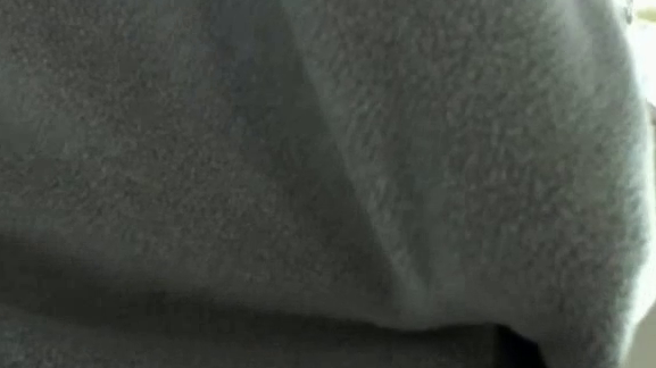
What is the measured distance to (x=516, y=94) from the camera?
12.7cm

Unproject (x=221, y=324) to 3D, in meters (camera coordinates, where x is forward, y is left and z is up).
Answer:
(0.166, 0.021, -0.028)

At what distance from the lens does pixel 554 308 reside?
0.13 meters

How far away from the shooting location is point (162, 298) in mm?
169

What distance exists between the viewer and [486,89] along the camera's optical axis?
128mm

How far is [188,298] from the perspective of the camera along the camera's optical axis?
16.8 centimetres

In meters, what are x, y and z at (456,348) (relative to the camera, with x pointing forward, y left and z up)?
(0.155, -0.024, -0.031)

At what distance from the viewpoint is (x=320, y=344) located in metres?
0.16

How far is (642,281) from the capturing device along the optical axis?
0.13 metres

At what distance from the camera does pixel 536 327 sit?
0.13m
